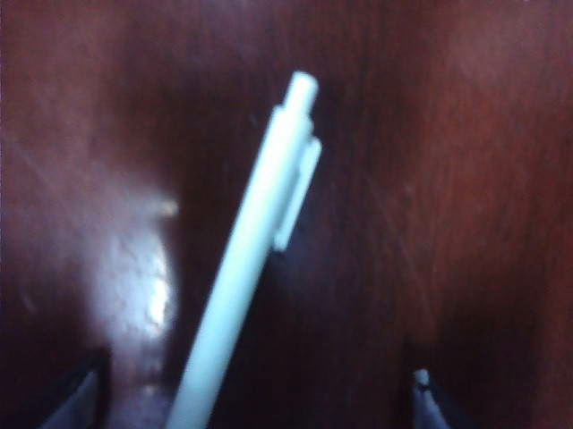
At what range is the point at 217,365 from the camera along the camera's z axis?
0.325ft

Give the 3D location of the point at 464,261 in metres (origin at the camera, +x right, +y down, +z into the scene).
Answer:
(0.048, 0.013, 0.114)

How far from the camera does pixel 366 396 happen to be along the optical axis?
114 mm

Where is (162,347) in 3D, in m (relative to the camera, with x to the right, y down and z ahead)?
(-0.034, 0.034, 0.105)

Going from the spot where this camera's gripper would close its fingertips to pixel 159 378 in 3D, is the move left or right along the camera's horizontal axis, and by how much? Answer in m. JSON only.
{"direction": "left", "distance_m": 0.025}

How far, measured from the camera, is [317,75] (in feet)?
0.344

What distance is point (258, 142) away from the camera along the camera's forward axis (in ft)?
0.341

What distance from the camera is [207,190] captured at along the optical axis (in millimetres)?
103

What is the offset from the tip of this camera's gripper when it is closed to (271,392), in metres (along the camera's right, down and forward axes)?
(0.003, 0.010, 0.016)

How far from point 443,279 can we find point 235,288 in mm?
58

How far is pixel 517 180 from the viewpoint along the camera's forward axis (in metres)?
0.114

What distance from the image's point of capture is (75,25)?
3.82 inches

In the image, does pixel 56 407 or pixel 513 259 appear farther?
pixel 513 259

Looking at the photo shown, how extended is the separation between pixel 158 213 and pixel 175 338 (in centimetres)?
3.3

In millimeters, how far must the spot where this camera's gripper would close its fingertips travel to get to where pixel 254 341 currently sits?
14

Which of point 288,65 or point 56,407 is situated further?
point 288,65

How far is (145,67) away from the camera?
0.100 m

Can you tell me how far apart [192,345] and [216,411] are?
2.0 cm

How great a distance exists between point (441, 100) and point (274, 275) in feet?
0.213

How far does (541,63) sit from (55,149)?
129mm

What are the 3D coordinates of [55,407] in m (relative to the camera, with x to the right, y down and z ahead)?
(-0.045, 0.036, 0.077)

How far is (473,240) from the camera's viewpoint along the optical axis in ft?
0.374

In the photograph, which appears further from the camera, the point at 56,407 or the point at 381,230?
the point at 381,230

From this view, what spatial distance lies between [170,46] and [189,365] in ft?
0.258
